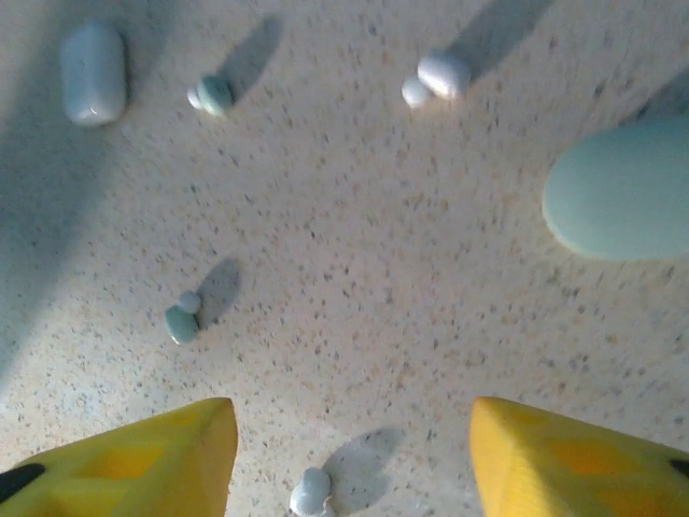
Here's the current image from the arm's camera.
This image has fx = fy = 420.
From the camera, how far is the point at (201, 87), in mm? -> Depth: 214 millimetres.
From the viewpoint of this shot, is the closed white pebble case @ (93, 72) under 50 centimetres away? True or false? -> true
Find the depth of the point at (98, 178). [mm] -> 270 millimetres, roughly.
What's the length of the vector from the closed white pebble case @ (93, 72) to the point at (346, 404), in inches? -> I'd say 9.3 inches.
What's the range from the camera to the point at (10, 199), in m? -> Approximately 0.315 metres.
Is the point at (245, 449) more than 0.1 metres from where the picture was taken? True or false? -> true
